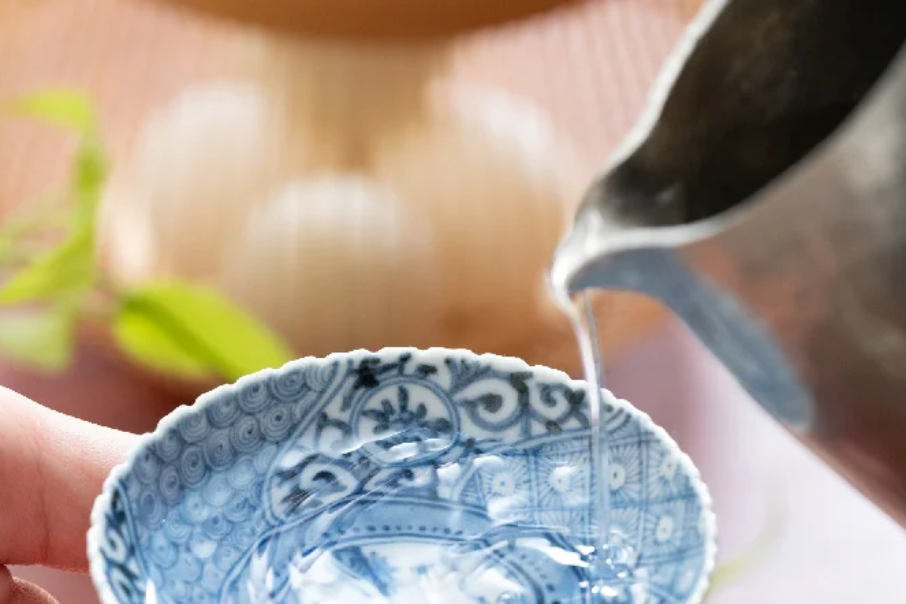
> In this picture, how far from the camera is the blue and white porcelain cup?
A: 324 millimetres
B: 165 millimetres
A
